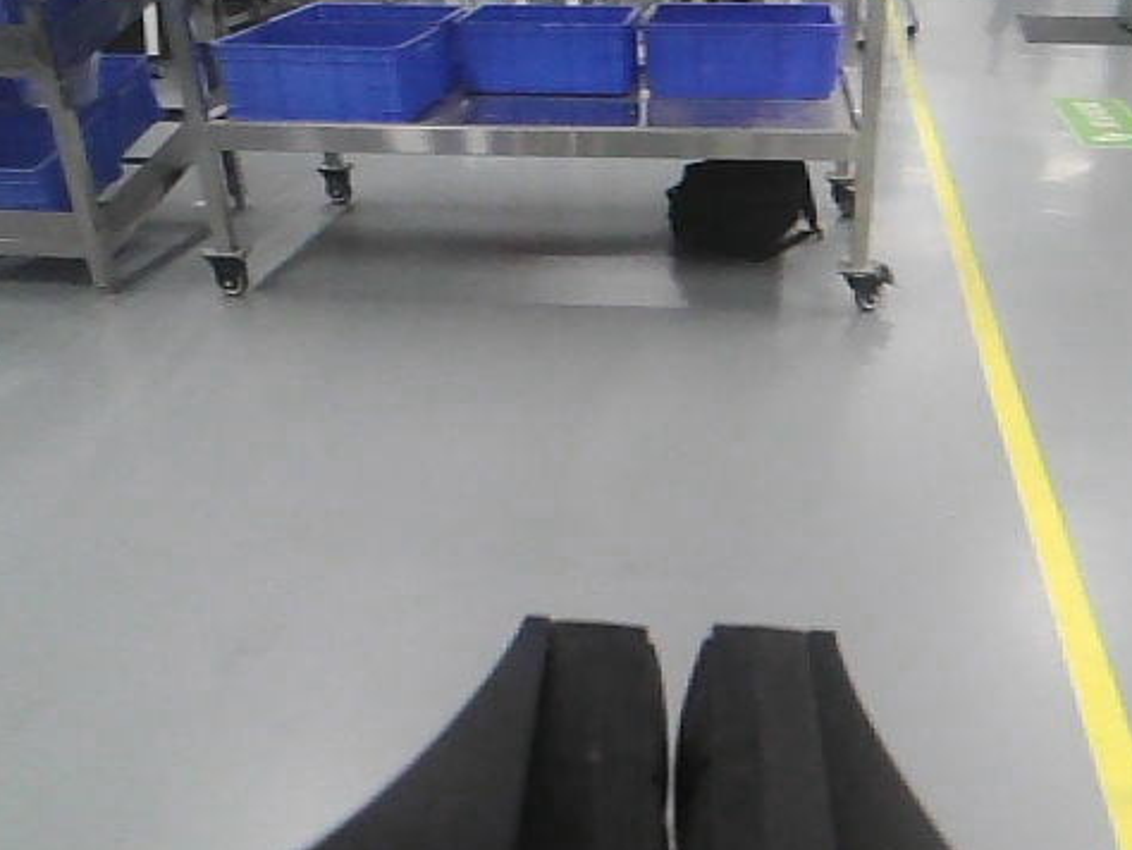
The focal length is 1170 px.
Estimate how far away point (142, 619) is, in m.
1.691
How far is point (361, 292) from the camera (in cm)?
283.9
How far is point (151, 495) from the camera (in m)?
2.009
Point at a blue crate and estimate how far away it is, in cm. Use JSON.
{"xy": [330, 58], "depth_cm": 268.4}
